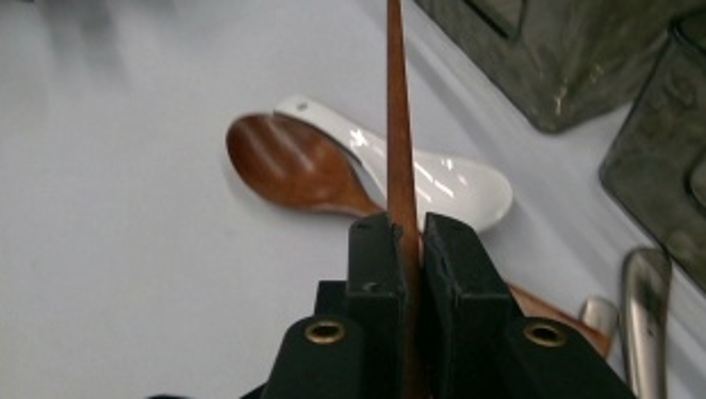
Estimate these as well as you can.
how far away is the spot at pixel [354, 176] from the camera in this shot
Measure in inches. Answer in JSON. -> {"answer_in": 8.7}
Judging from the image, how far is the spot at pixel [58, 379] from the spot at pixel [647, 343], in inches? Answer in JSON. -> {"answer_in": 8.7}
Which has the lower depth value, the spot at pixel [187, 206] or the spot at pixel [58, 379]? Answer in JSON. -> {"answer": "spot at pixel [58, 379]"}
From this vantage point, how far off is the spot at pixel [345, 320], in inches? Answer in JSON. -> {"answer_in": 2.8}
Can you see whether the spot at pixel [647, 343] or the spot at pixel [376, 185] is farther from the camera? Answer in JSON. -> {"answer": "spot at pixel [376, 185]"}
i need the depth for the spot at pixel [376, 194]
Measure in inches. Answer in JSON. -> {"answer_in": 8.8}
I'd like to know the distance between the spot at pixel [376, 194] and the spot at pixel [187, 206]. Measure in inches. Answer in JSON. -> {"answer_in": 3.5}
